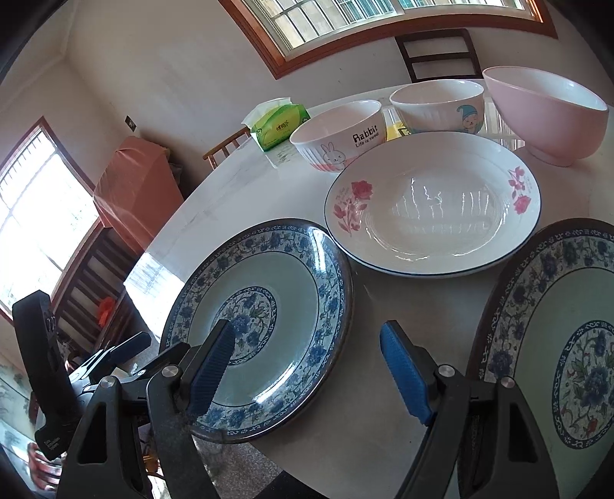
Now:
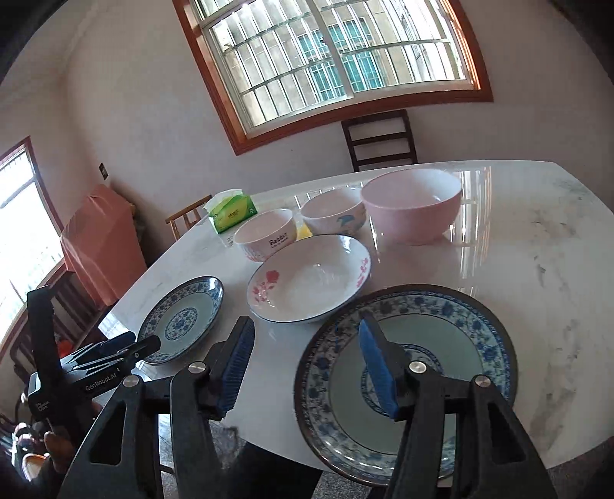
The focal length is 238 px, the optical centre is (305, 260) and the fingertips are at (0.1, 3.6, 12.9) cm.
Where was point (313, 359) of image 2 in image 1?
[488, 357]
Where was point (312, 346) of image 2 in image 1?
[487, 329]
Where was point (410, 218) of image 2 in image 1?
[570, 119]
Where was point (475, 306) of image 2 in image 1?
out of view
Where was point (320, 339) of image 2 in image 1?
[496, 313]
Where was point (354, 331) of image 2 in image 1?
[538, 294]
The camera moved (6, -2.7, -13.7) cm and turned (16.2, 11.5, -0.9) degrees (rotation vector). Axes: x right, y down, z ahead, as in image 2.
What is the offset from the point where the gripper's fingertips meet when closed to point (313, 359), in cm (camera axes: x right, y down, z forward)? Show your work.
Match in image 1: (488, 357)
Lens distortion: too large to triangulate
Estimated depth: about 20.9 cm
Right of the camera: about 0.7 cm
Down from the camera: about 9.2 cm
From the fingertips = (right, down, depth) - fingertips = (0.7, 9.2, 20.9) - (0.1, 3.6, 12.9) = (0.6, 5.6, 8.0) cm
Would closing now pinch that exact spot? no
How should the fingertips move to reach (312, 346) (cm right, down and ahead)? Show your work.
Match in image 1: (487, 329)
Lens distortion: too large to triangulate
Estimated depth: about 21.9 cm
Right of the camera: about 0.7 cm
Down from the camera: about 8.2 cm
From the fingertips = (right, down, depth) - fingertips = (0.7, 8.2, 21.9) - (0.1, 3.6, 12.9) = (0.6, 4.6, 9.0) cm
Would closing now pinch that exact spot? no
